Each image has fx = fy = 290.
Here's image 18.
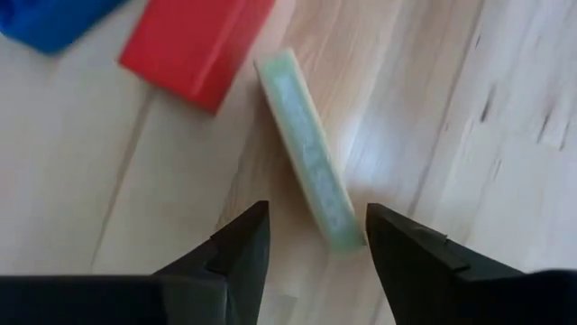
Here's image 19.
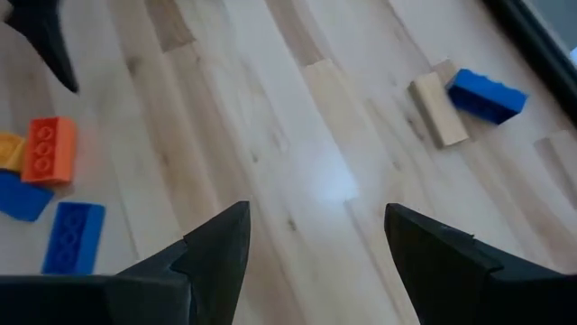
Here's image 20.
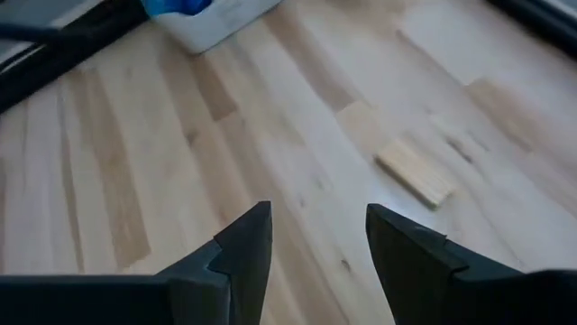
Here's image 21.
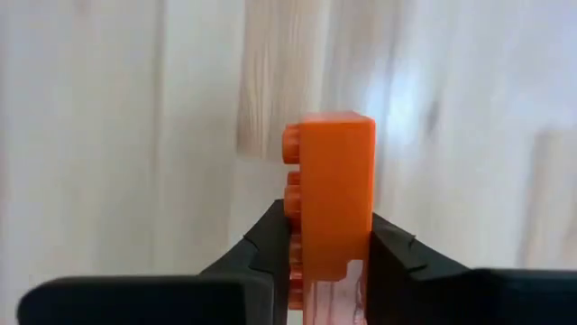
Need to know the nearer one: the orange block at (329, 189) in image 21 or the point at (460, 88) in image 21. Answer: the orange block at (329, 189) in image 21
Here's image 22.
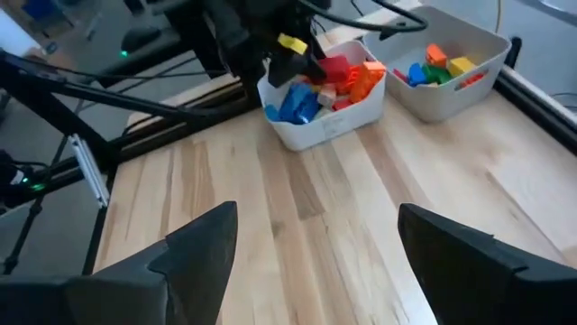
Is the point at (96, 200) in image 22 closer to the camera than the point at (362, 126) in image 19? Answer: no
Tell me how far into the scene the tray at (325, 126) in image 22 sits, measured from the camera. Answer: 47.5 centimetres
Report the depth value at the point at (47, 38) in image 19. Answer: 20.8 centimetres
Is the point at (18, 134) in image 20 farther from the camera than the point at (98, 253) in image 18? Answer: yes
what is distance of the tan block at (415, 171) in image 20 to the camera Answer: 29.0 centimetres
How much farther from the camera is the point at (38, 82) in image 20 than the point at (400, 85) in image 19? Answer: 21.2 centimetres
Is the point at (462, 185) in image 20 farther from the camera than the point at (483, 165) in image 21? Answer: yes
